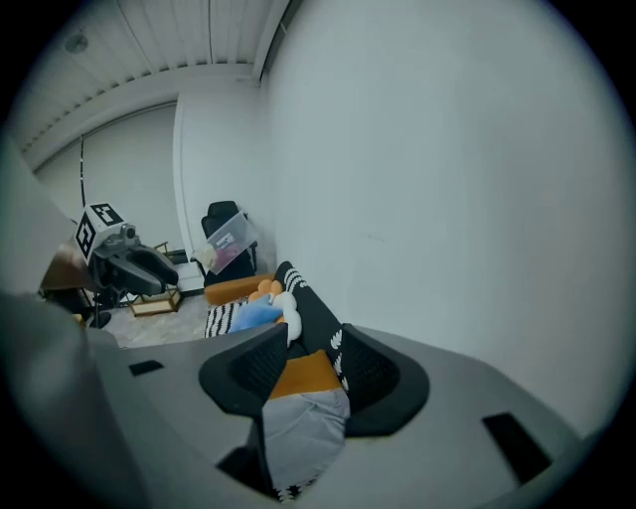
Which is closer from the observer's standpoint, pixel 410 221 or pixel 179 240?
pixel 410 221

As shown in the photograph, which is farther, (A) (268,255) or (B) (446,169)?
(A) (268,255)

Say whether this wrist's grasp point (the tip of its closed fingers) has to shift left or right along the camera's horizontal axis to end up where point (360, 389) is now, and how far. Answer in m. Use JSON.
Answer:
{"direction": "right", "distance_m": 0.036}

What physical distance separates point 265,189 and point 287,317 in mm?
1467

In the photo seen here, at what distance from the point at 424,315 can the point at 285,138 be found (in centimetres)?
117.4

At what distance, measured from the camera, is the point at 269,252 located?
1.88 metres

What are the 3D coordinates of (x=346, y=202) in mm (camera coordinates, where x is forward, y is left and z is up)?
(445, -89, 154)

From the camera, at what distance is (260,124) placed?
54.17 inches

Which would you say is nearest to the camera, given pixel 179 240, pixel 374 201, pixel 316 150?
pixel 374 201

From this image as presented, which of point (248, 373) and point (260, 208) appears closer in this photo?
point (248, 373)

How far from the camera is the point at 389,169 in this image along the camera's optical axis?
289mm

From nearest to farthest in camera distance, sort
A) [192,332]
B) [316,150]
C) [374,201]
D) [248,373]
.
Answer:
[248,373], [374,201], [316,150], [192,332]

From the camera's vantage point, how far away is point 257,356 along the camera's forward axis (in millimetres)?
68

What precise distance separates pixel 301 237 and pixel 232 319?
737mm

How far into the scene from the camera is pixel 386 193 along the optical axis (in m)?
0.31

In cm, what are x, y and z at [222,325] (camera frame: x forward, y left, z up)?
(82.0, 61.8, -47.7)

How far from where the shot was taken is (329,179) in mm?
505

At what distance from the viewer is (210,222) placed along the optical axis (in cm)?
142.7

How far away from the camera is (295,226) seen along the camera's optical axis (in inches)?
35.78

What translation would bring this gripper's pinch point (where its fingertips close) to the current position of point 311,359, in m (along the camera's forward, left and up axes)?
(0.358, 0.014, -0.327)

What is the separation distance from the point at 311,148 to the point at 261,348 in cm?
71.7

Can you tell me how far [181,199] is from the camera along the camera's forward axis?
1.29 metres

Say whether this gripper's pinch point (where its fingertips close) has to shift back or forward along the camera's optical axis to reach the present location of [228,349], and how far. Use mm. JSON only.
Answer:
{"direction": "back", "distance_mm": 48}

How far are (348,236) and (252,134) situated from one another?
5.894 feet

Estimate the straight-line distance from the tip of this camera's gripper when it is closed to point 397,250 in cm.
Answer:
28.1

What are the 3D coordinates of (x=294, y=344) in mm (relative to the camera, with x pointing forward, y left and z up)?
(728, 123, -497)

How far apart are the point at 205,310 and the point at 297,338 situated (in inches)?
54.14
